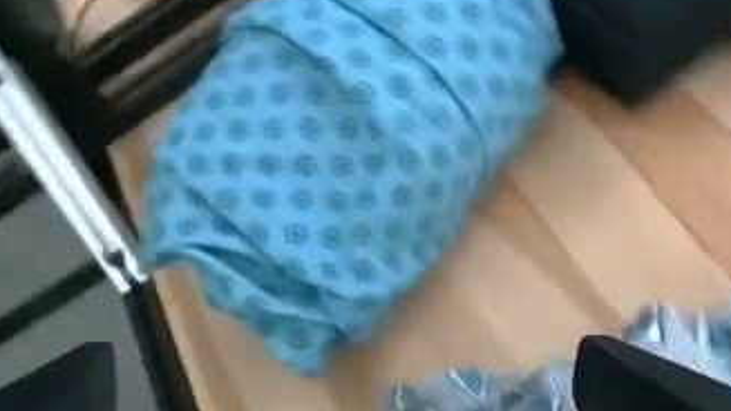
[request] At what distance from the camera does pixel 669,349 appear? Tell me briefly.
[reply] Looks like 204 mm.
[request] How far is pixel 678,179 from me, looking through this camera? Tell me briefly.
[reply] Estimated at 334 mm.
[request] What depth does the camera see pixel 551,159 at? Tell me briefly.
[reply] Roughly 359 mm from the viewpoint.
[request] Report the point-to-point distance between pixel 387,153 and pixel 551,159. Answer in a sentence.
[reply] I get 104 mm.
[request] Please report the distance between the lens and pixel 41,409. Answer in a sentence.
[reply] Its depth is about 76 mm.
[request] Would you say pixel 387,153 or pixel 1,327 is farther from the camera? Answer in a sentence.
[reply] I think pixel 1,327.
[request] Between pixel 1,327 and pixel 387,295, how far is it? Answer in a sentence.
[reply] My estimate is 265 mm.
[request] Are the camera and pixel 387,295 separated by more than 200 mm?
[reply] yes
